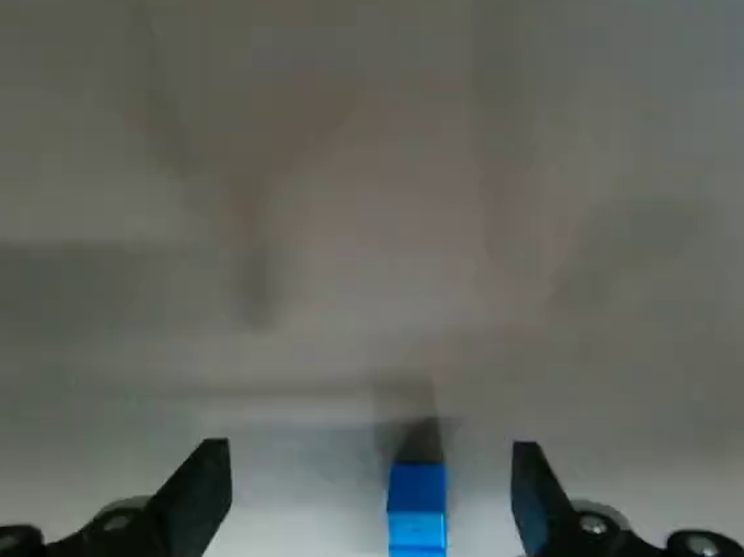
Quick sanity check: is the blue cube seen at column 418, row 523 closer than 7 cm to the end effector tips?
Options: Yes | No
Yes
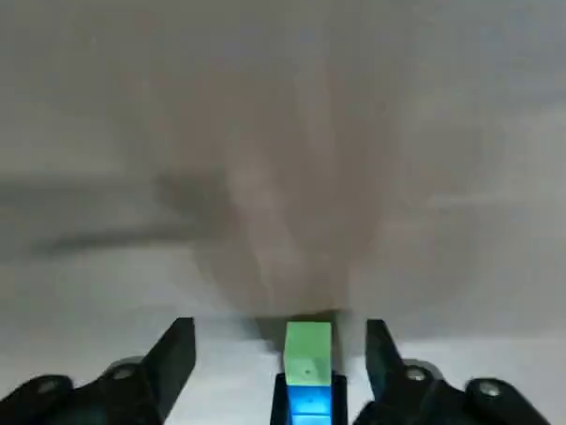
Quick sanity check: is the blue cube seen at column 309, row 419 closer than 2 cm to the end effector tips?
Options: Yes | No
No
